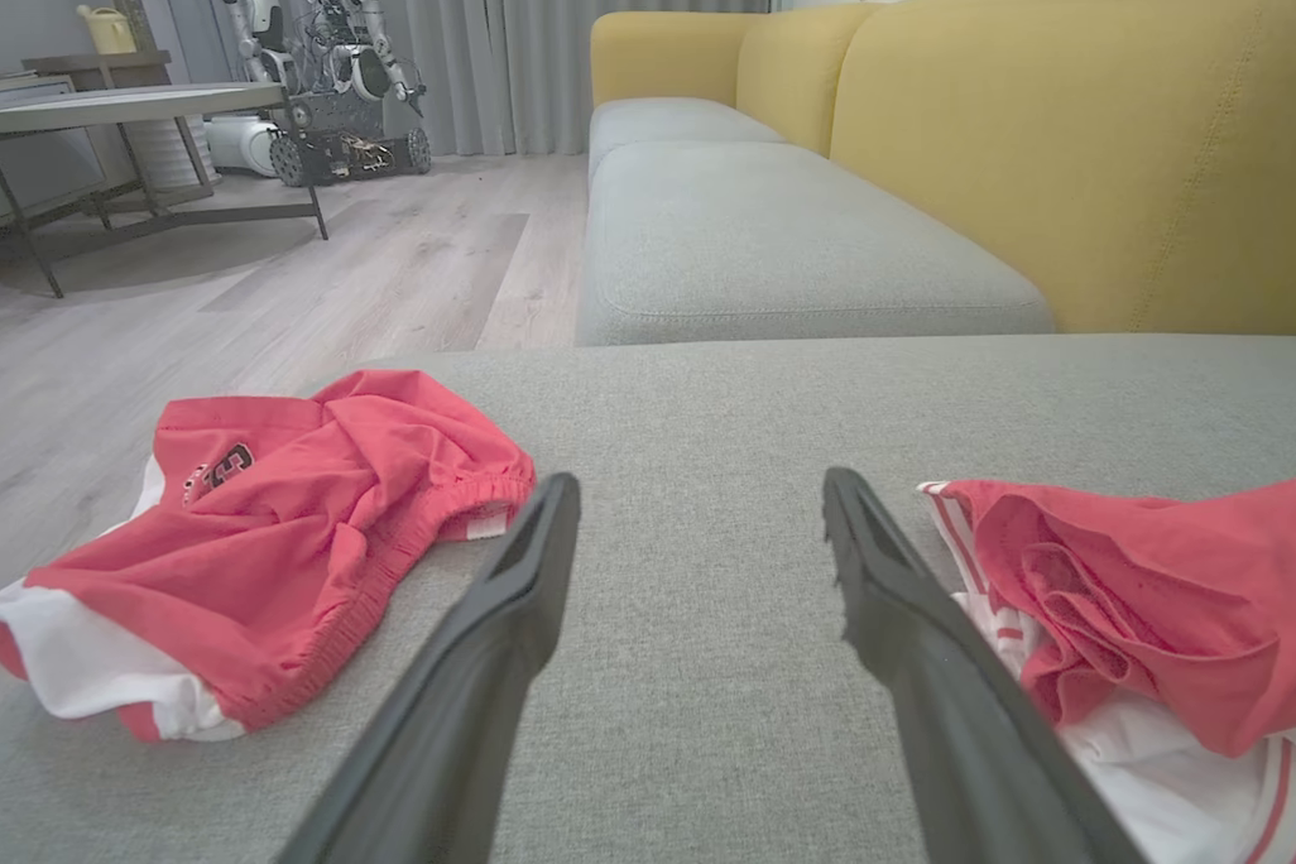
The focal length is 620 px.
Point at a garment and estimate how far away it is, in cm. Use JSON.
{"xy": [188, 625], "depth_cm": 21.1}
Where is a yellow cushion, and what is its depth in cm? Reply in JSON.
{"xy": [1160, 126], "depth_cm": 62.5}
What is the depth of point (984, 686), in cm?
6.6
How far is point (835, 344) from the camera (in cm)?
50.7
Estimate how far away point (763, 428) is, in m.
0.38
